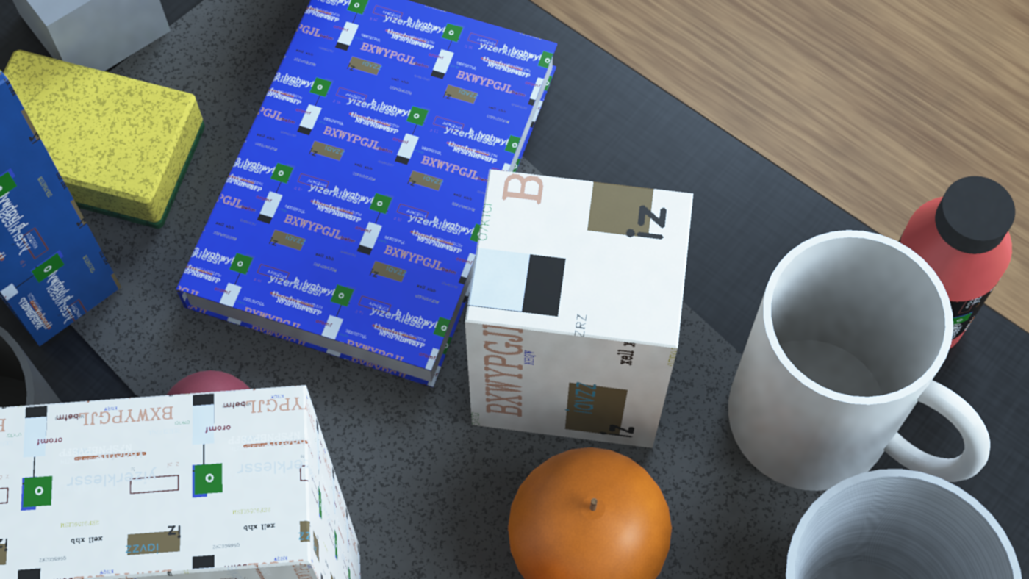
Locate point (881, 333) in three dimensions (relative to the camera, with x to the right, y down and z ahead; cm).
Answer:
(16.3, 2.0, 71.2)

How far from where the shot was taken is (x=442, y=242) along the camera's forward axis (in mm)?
752

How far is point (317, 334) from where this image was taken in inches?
28.90

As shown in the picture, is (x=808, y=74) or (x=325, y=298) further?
(x=808, y=74)

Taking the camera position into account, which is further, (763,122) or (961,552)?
(763,122)

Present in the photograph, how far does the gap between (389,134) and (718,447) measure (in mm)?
217

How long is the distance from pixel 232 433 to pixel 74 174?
11.06 inches

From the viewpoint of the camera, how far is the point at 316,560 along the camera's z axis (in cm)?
52.4

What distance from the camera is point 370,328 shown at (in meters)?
0.73

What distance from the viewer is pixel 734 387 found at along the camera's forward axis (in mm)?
722

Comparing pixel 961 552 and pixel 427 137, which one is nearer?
pixel 961 552

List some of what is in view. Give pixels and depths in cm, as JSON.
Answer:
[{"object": "box", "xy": [575, 306], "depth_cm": 62.9}, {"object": "mug", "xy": [850, 345], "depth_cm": 74.3}]

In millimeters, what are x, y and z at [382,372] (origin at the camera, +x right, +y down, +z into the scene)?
(-61, 39, 749)

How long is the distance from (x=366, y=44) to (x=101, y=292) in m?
0.18

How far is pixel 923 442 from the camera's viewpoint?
0.74 metres

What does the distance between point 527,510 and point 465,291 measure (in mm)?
134

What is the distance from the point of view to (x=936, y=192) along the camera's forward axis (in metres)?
1.51

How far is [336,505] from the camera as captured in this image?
0.61 meters
